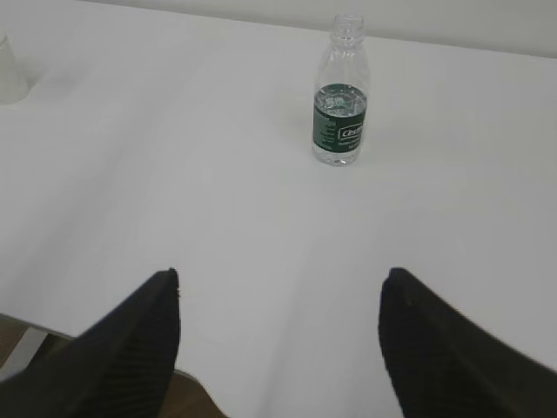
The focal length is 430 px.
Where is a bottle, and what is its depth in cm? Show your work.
Location: (339, 92)
Edges: (315, 87), (367, 92)
Size in the image = √((367 − 315)² + (92 − 87)²) = 52 px
True size ≈ 5.5 cm
Depth = focal length × true size / size in the image = 430 × 5.5 / 52 = 45.5 cm
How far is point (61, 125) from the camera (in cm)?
58.7
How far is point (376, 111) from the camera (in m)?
0.580
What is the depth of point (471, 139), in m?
0.536
